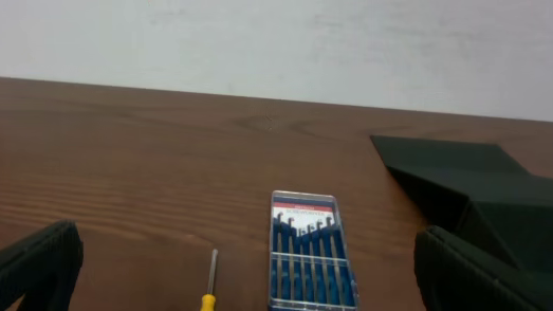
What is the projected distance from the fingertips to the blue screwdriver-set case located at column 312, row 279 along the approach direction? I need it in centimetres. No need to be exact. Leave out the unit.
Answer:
12
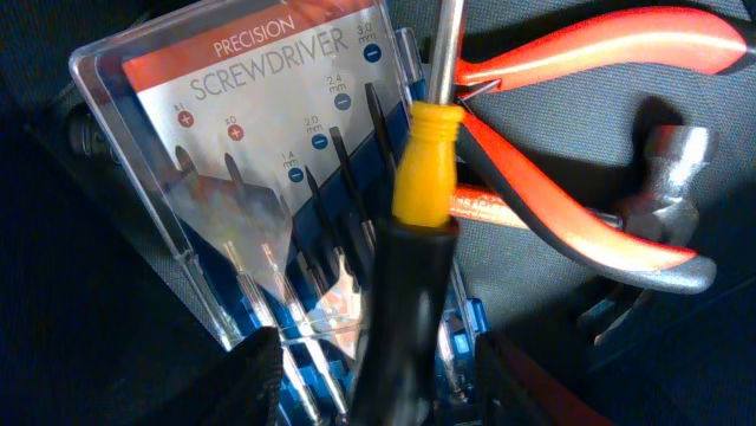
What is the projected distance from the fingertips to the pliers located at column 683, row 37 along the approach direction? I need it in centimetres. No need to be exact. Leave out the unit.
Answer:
3
